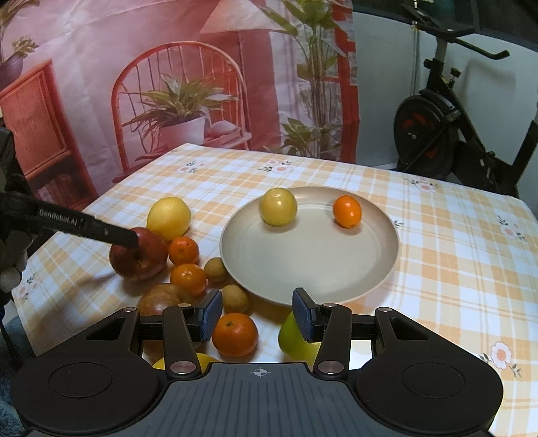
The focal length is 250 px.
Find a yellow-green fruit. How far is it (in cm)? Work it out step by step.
Pixel: (278, 211)
Opposite edges: (278, 187), (278, 227)
Size in the image = 227 − 187 = 40 px
Physical size ≈ 4.8 cm
Distance from the camera = focal length × physical size ÷ size in the image = 250 × 4.8 ÷ 40 = 30.0 cm
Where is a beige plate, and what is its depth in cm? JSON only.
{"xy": [313, 259], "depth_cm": 26.6}
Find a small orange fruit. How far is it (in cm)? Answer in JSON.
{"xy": [347, 212], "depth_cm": 28.1}
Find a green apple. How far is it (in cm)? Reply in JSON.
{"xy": [296, 343], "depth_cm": 16.1}
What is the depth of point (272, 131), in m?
0.825
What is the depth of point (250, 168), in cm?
47.5
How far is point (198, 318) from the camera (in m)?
0.096
